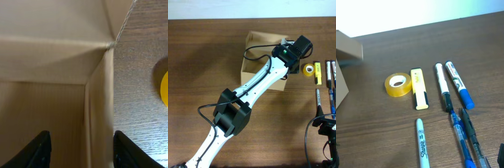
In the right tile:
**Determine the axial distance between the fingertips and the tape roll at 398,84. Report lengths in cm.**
Roughly 25.0 cm.

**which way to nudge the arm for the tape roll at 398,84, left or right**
Left.

